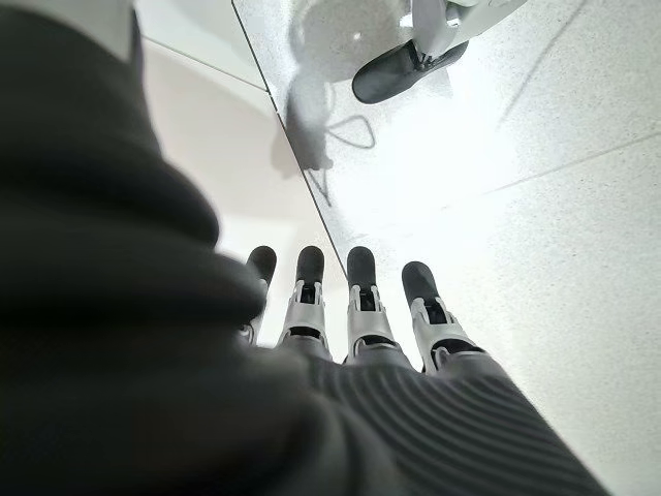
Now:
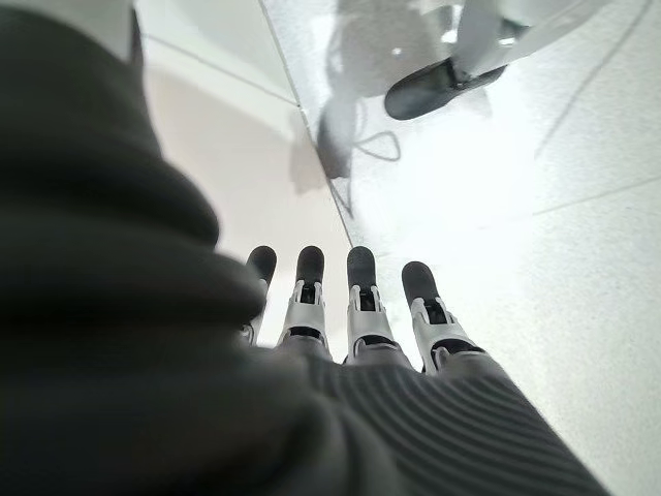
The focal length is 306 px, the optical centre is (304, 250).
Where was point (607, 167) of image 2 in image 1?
[561, 143]
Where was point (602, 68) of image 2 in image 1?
[555, 47]
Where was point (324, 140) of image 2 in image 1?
[296, 125]
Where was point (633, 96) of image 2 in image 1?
[585, 73]
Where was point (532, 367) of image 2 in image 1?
[499, 333]
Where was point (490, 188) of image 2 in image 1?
[454, 167]
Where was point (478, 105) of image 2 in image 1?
[441, 87]
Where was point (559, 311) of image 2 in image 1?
[521, 280]
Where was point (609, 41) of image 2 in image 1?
[562, 21]
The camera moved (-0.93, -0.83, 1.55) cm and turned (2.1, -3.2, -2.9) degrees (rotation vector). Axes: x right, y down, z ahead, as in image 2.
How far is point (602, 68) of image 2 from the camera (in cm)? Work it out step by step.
In image 1: (555, 47)
Lens distortion: too large to triangulate
Depth ≈ 43.3 cm
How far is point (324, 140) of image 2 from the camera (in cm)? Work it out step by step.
In image 1: (296, 125)
Lens distortion: small
With the camera's turn undone = (296, 125) rotated by (-2.1, 3.2, 2.9) degrees = (319, 138)
Parallax in x = 319 - 324 = -5 px, too small to triangulate
Depth ≈ 56.7 cm
